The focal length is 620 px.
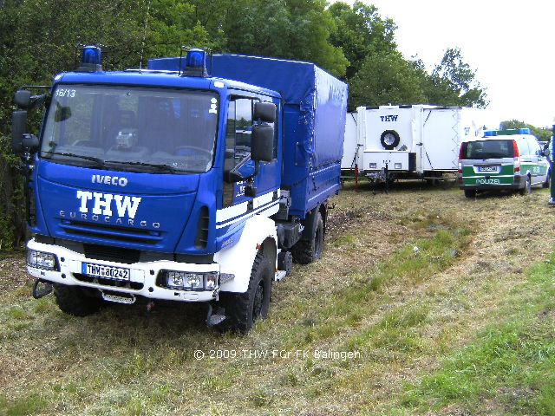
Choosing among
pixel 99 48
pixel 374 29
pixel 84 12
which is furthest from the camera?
pixel 374 29

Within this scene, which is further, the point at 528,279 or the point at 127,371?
the point at 528,279

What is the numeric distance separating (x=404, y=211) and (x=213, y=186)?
1166 centimetres

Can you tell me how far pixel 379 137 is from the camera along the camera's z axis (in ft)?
68.2

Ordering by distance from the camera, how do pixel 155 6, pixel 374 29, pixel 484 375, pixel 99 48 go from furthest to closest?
pixel 374 29, pixel 155 6, pixel 99 48, pixel 484 375

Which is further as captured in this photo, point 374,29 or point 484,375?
point 374,29

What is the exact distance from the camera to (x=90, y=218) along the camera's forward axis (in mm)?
5465

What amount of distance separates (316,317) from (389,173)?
14.4 meters

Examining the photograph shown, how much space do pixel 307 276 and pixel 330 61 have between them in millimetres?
23015

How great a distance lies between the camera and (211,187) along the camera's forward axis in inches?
213

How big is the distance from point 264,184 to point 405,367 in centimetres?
279

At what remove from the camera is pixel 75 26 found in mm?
11164

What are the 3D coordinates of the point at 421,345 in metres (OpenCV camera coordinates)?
(1.28, 1.22, 5.47)

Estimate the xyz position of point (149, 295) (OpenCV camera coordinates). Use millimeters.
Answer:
(-1134, 780, 5457)

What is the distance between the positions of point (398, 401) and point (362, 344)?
1433 mm

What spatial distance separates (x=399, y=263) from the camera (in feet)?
31.9

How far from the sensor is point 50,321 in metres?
6.83

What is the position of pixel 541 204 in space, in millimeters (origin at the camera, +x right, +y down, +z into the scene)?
(6164, -71, 14367)

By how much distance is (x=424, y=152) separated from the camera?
20516 millimetres

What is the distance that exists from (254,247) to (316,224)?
387cm

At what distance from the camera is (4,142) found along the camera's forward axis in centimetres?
1011

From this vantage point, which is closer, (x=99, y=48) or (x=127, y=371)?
(x=127, y=371)

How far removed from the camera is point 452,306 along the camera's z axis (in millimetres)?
6695
